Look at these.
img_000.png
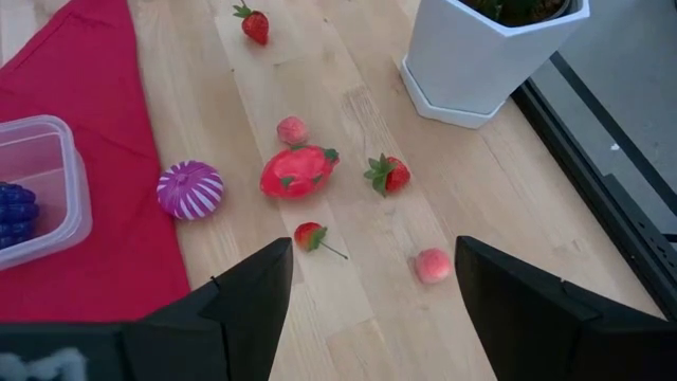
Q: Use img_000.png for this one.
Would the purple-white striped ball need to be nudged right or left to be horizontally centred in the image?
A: right
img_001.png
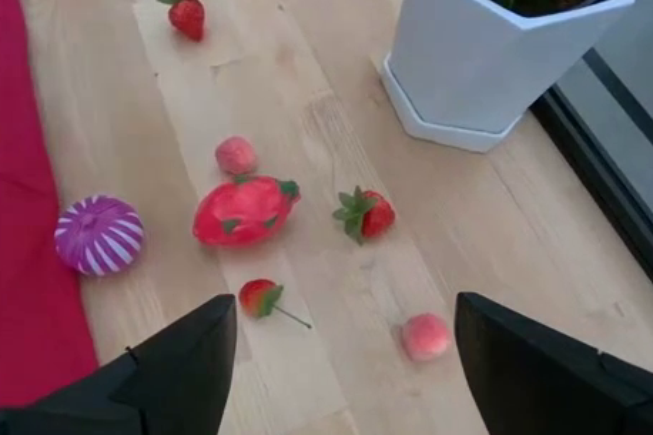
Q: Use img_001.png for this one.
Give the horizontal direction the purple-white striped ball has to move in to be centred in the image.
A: right
